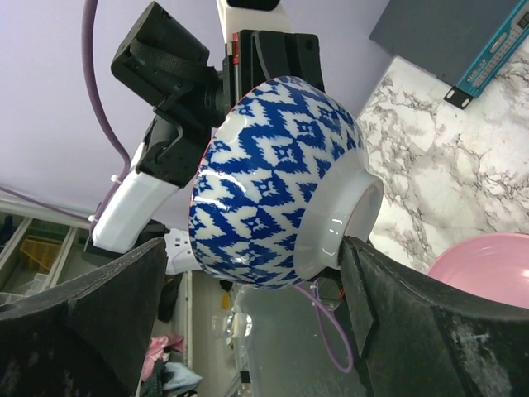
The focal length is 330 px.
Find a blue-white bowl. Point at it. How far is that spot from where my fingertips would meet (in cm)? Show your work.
Where the fingertips would meet: at (254, 243), depth ~ 14.9 cm
Blue-white bowl: at (283, 184), depth ~ 12.5 cm
Ahead = object depth - fingertip depth = 12.5 - 14.9 = -2.4 cm
Right of the fingertips ~ 1.2 cm
Down from the fingertips ~ -2.6 cm
Straight-line distance = sqrt(ahead**2 + right**2 + down**2) = sqrt((-2.4)**2 + 1.2**2 + (-2.6)**2) = 3.7 cm
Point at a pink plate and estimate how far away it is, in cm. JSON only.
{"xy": [488, 266], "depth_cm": 32.8}
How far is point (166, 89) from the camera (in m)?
0.28
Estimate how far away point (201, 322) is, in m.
2.30
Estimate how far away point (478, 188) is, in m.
0.41
